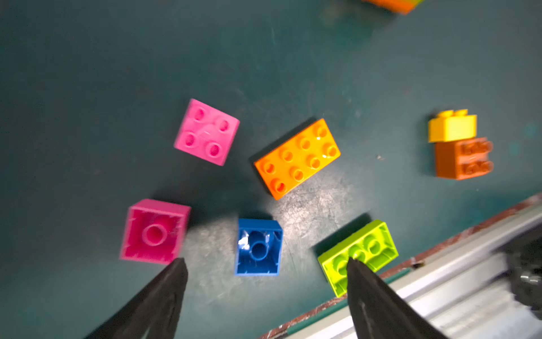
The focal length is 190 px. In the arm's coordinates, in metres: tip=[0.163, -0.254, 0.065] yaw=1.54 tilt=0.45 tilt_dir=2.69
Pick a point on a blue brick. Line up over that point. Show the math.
Blue brick: at (260, 233)
Spot straight below the gripper: (257, 236)
Gap right in the picture ≈ 0.004 m
Gap up in the picture ≈ 0.000 m
Picture right, in the arm's axes = (cos(yaw), sin(yaw)) = (cos(1.54), sin(1.54)) = (0.031, 1.000)
Picture up, in the arm's axes = (-sin(yaw), cos(yaw)) = (-1.000, 0.031)
Move = gap right · picture right + gap up · picture up = 0.004 · (0.031, 1.000) + 0.000 · (-1.000, 0.031) = (0.000, 0.004) m
Goal = tip + move = (0.163, -0.254) + (0.000, 0.004) = (0.163, -0.250) m
Length of the move = √(0.000² + 0.004²) = 0.004 m
Lined up before moving (within 0.02 m)? 0.004 < 0.02, so yes
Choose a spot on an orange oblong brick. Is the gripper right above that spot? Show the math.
Orange oblong brick: at (284, 168)
Spot straight below the gripper: (257, 236)
Gap right in the picture ≈ 0.024 m
Gap up in the picture ≈ 0.045 m
Picture right, in the arm's axes = (cos(yaw), sin(yaw)) = (cos(1.54), sin(1.54)) = (0.031, 1.000)
Picture up, in the arm's axes = (-sin(yaw), cos(yaw)) = (-1.000, 0.031)
Move = gap right · picture right + gap up · picture up = 0.024 · (0.031, 1.000) + 0.045 · (-1.000, 0.031) = (-0.044, 0.025) m
Goal = tip + move = (0.163, -0.254) + (-0.044, 0.025) = (0.119, -0.229) m
Length of the move = √((-0.044)² + 0.025²) = 0.051 m
Lined up (within 0.02 m)? 0.051 ≥ 0.02, so no
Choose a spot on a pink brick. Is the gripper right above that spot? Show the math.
Pink brick: at (207, 131)
Spot straight below the gripper: (257, 236)
Gap right in the picture ≈ -0.032 m
Gap up in the picture ≈ 0.069 m
Picture right, in the arm's axes = (cos(yaw), sin(yaw)) = (cos(1.54), sin(1.54)) = (0.031, 1.000)
Picture up, in the arm's axes = (-sin(yaw), cos(yaw)) = (-1.000, 0.031)
Move = gap right · picture right + gap up · picture up = -0.032 · (0.031, 1.000) + 0.069 · (-1.000, 0.031) = (-0.070, -0.030) m
Goal = tip + move = (0.163, -0.254) + (-0.070, -0.030) = (0.093, -0.284) m
Length of the move = √((-0.070)² + (-0.030)²) = 0.076 m
Lined up (within 0.02 m)? 0.076 ≥ 0.02, so no
